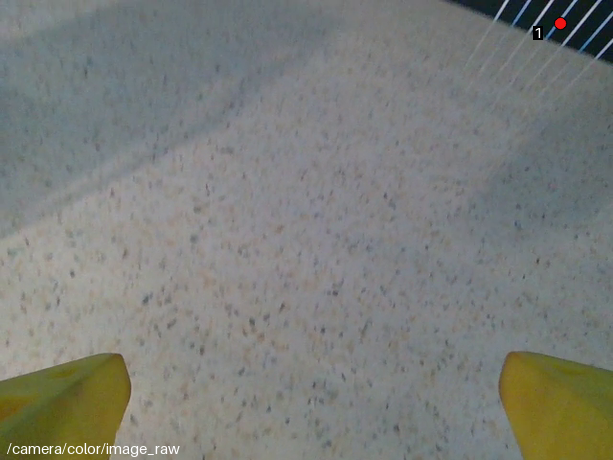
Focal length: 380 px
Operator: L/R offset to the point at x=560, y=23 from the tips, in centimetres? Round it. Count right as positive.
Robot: +25
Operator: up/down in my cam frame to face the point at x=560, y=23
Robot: up
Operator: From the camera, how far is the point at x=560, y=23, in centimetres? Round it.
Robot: 37
